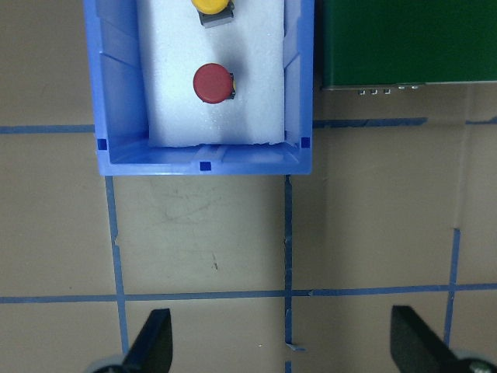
The red button measures 4 cm across.
Weighing the red button against the white foam for camera distance, the nearer is the red button.
